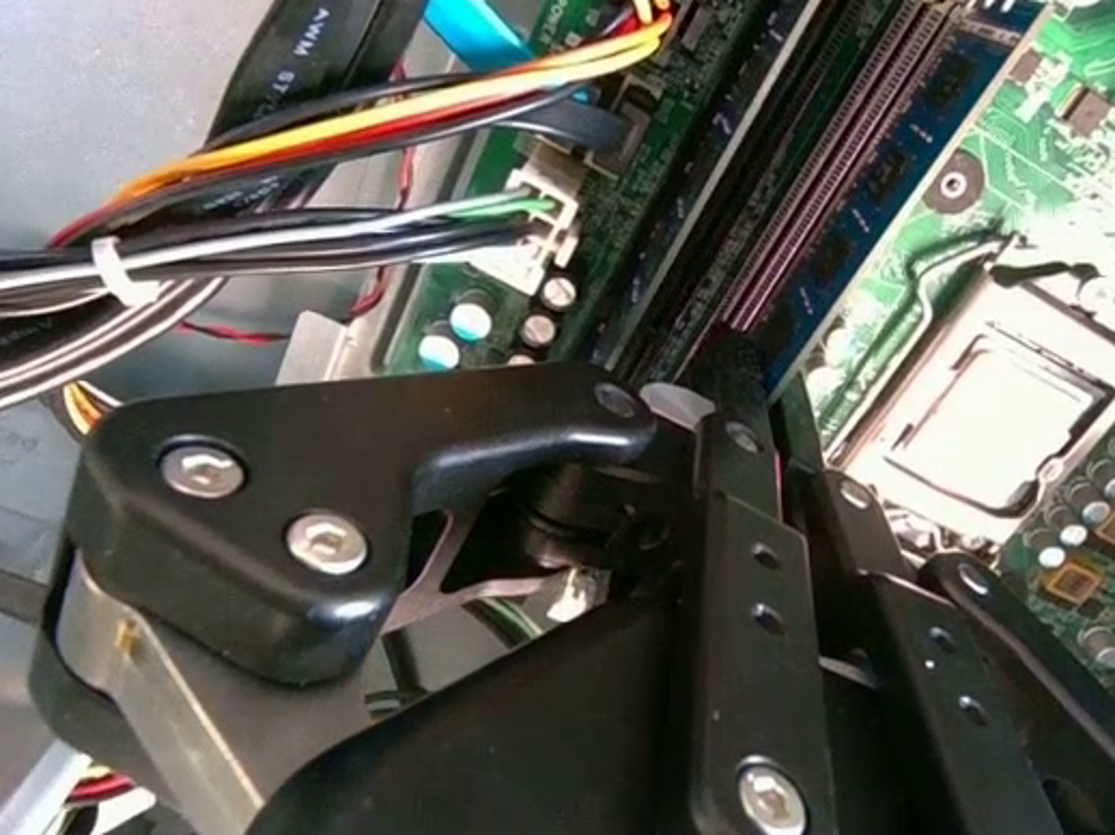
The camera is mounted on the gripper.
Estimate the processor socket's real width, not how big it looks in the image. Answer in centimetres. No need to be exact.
5
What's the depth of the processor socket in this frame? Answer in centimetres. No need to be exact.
18
